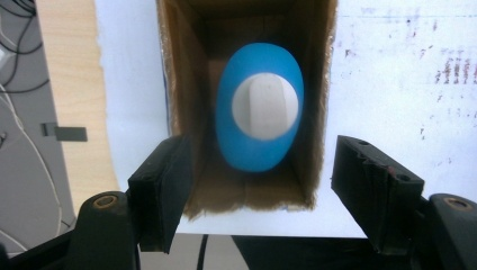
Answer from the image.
Q1. Need depth of the white cap near (x=266, y=99) from the camera. Use cm.
A1. 11.3

Q2. To grasp the white cap near (x=266, y=99), what opening width is needed in cm?
A2. 3.2

